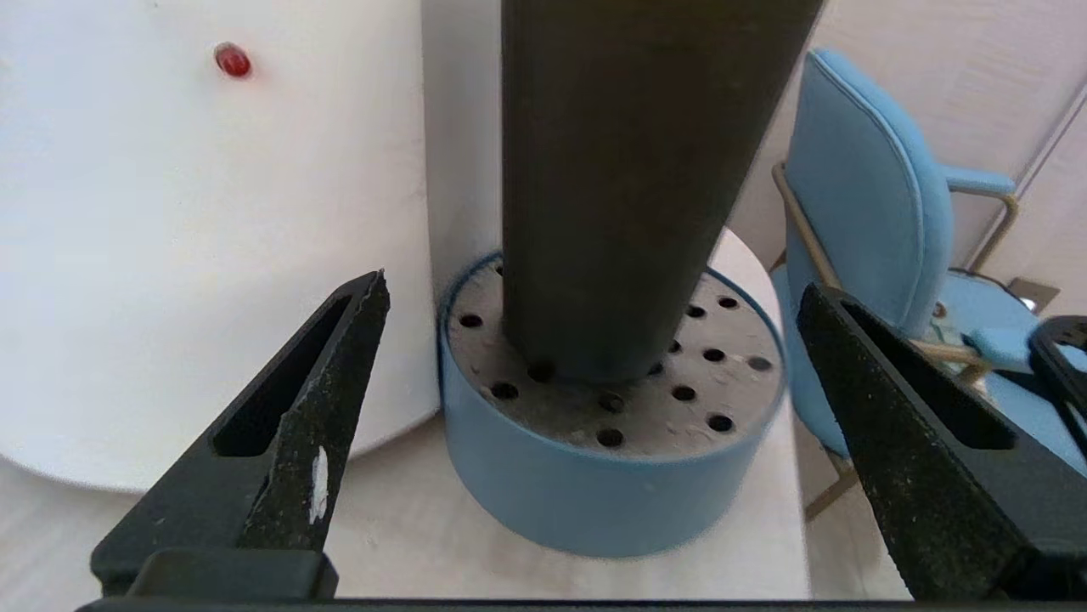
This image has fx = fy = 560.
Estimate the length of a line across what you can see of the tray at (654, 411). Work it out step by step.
Physical size ≈ 10.3 cm
Opposite edges: (441, 397), (773, 420)
Apparent size = √((773 - 441)² + (420 - 397)²) = 333 px
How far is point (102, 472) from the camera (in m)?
0.159
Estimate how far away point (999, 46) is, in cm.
94.4
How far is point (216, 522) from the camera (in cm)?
6.7
